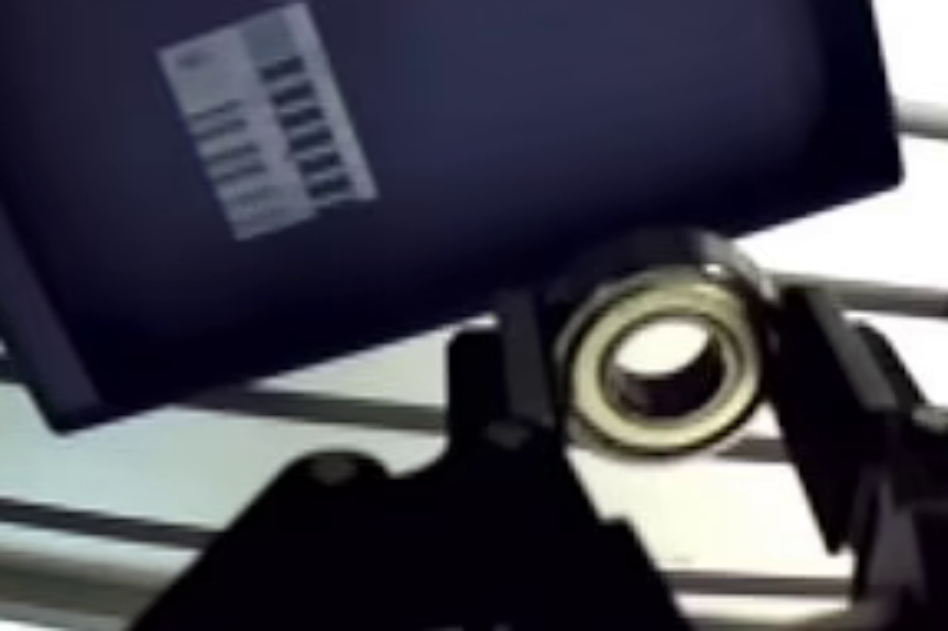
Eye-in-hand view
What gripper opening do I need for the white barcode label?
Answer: Approx. 35 millimeters
